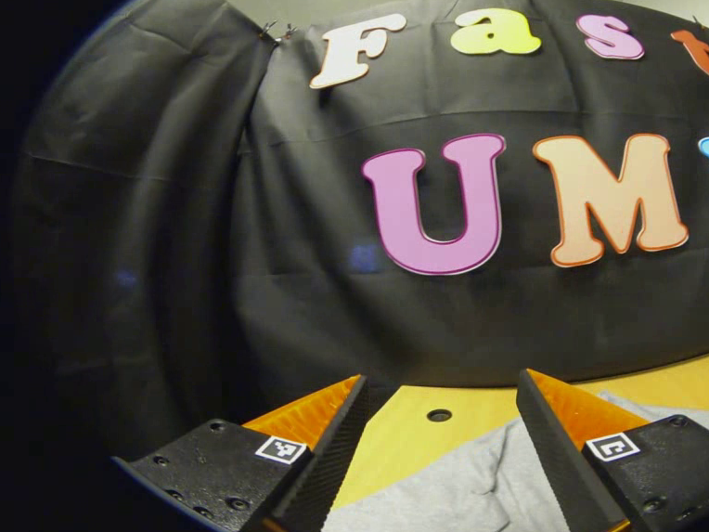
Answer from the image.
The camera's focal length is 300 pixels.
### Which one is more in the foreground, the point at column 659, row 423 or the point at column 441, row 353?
The point at column 659, row 423 is nearer the lens.

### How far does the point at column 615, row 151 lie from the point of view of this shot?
Close to 0.384m.

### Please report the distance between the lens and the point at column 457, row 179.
Roughly 0.555m.

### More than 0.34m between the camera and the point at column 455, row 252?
yes

